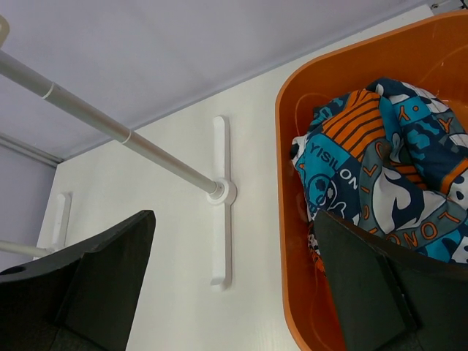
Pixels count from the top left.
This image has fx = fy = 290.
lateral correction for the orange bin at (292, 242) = Right
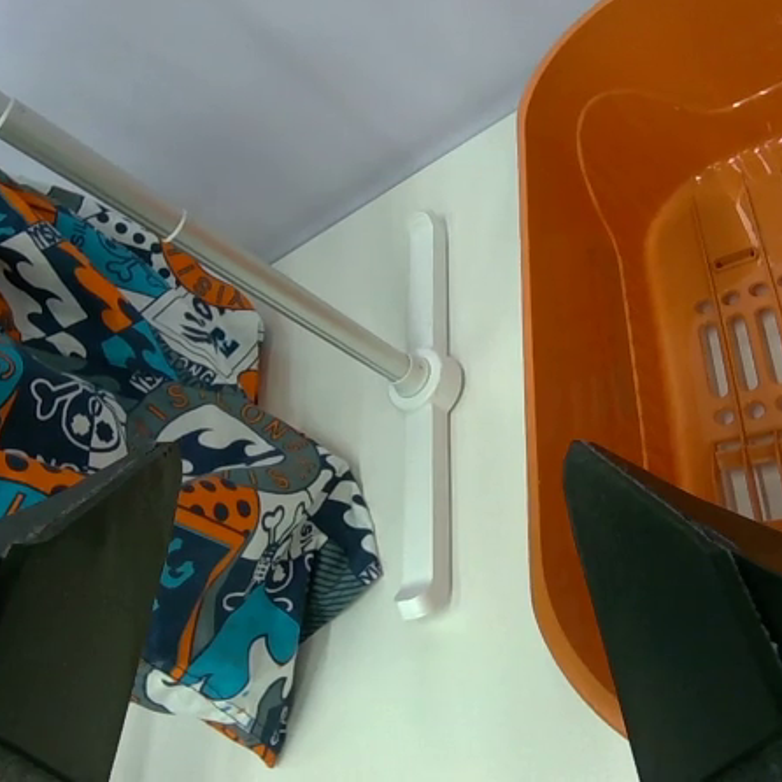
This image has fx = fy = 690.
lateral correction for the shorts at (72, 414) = Left
